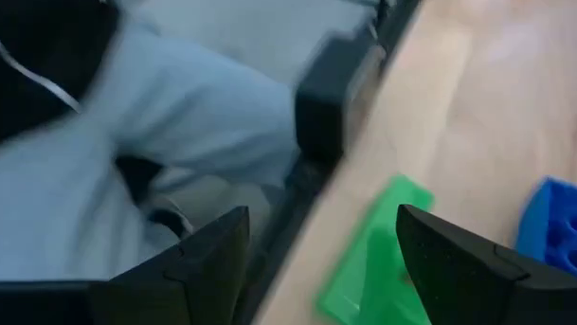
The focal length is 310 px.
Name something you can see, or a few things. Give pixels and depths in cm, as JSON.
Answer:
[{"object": "small blue plastic brick", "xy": [556, 228], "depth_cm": 12.2}, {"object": "small green plastic brick", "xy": [376, 262], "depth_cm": 11.1}]

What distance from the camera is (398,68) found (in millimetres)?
208

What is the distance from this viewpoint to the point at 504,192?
6.10 inches

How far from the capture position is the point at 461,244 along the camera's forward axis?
2.83 inches

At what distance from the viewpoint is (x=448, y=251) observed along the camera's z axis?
0.074 metres

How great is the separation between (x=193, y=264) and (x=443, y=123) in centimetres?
16.8

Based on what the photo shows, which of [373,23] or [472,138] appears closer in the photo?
[472,138]

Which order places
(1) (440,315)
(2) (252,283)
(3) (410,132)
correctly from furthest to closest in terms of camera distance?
(3) (410,132) > (2) (252,283) > (1) (440,315)

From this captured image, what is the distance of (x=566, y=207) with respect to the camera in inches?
4.96

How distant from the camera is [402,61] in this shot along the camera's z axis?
0.695ft

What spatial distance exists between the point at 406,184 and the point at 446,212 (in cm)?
4.4

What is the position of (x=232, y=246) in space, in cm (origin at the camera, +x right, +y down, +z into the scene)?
(-1.5, 2.3, 8.4)

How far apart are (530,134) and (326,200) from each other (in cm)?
12.6

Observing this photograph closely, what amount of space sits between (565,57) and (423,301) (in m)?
0.220

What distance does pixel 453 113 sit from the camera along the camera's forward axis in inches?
7.27

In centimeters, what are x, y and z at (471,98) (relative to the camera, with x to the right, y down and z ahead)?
(11.5, -4.1, 19.0)

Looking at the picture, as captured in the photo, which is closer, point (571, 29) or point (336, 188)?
point (336, 188)

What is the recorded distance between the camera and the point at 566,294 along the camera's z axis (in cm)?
4.6
